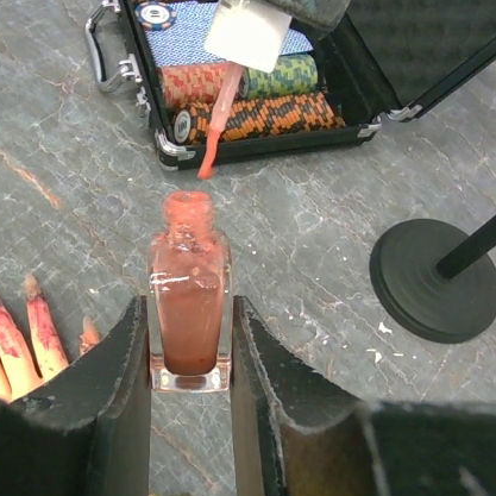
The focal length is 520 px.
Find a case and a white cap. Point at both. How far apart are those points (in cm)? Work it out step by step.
Case: at (438, 14), depth ~ 45.1 cm
White cap: at (249, 26), depth ~ 10.5 cm
Gap across the image ~ 25.7 cm
Depth gap = 45.1 - 10.5 = 34.6 cm
Straight-line distance = sqrt(gap across the image**2 + depth gap**2) = sqrt(25.7**2 + 34.6**2) = 43.1 cm
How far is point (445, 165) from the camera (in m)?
0.501
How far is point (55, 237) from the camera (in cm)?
40.3
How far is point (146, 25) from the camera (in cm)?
49.6
